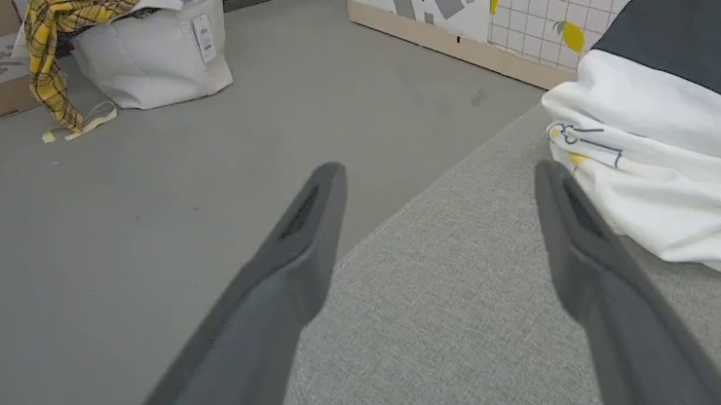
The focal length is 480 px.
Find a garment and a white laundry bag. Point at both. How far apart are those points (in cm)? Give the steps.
Garment: pixel (689, 30), depth ≈ 31.1 cm
White laundry bag: pixel (147, 56), depth ≈ 113.1 cm
Gap in the image plane ≈ 82.6 cm
Depth gap = 113.1 - 31.1 = 82.0 cm
Distance = √(gap in the image plane² + depth gap²) = √(82.6² + 82.0²) = 116.4 cm
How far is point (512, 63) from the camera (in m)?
1.291
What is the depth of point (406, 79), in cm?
135.4
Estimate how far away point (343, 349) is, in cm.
25.3
